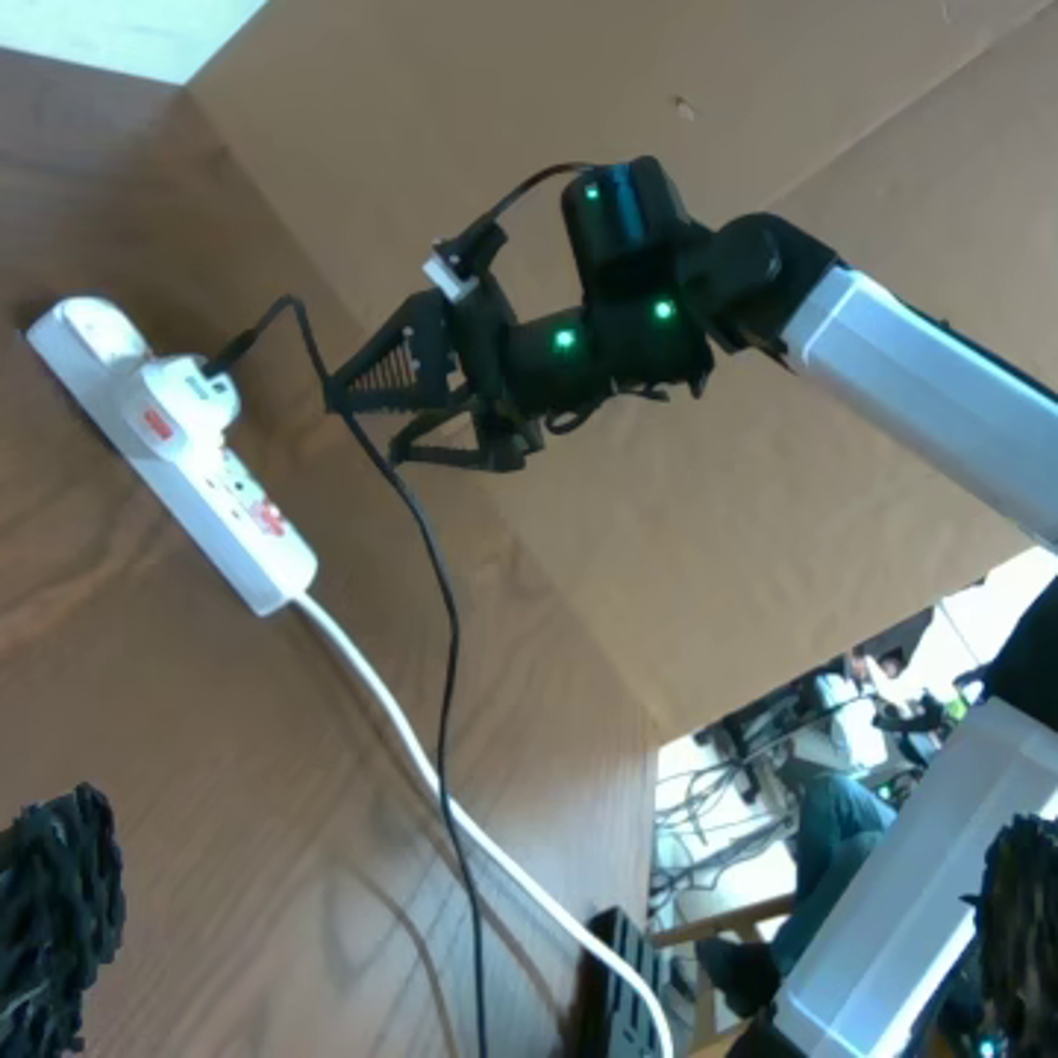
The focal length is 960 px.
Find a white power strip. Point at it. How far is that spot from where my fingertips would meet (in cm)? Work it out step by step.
Where the fingertips would meet: pixel (544, 868), depth ≈ 9.5 cm
White power strip: pixel (86, 339), depth ≈ 51.9 cm
Forward = object depth − fingertip depth = 51.9 − 9.5 = 42.4 cm
Right of the fingertips ≈ -25.4 cm
Down from the fingertips ≈ -13.8 cm
Straight-line distance = √(forward² + right² + down²) = √(42.4² + (-25.4)² + (-13.8)²) = 51.3 cm
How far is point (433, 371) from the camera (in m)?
0.520
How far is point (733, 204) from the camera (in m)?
0.856
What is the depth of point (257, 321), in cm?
77.1
